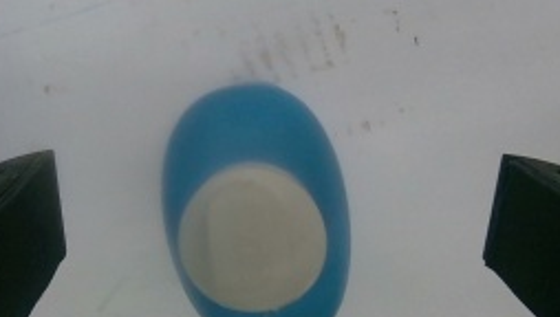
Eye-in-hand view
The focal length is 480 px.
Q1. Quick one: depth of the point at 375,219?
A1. approximately 302 mm

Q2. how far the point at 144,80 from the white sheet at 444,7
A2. approximately 180 mm

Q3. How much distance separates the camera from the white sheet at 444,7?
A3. approximately 285 mm

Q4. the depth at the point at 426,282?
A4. approximately 311 mm

